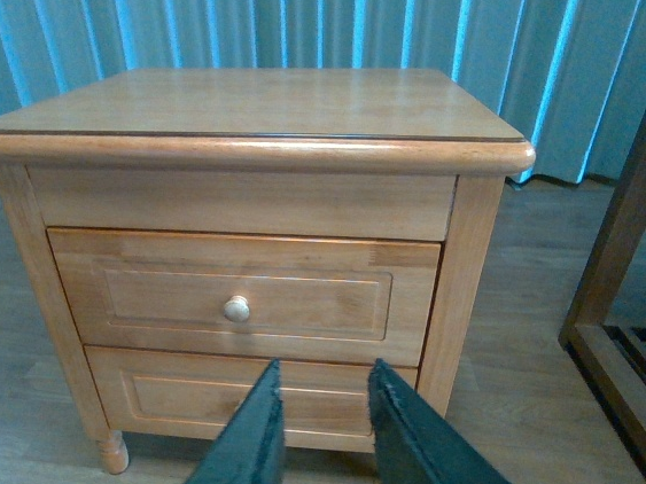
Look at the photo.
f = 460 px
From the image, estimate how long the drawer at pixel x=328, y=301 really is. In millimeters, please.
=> 364 millimetres
